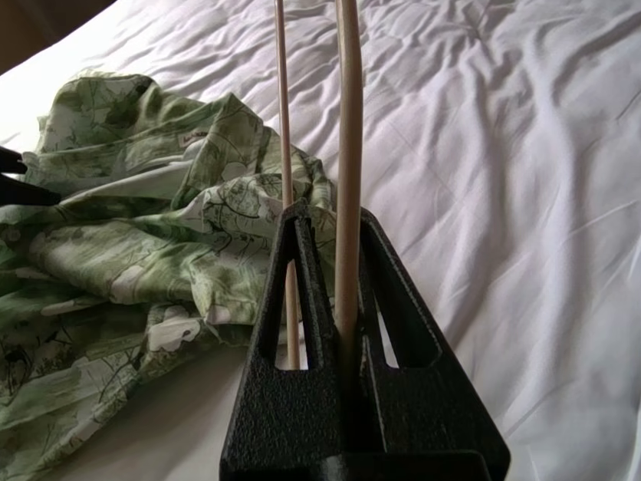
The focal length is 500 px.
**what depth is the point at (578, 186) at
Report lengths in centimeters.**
39.2 centimeters.

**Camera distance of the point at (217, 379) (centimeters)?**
37.7 centimeters.

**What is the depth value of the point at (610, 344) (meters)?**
0.317 meters.

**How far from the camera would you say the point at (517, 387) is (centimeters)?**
31.8 centimeters.

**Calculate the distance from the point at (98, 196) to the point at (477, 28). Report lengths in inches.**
17.5 inches.

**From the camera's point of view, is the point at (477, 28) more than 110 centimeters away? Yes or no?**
No.

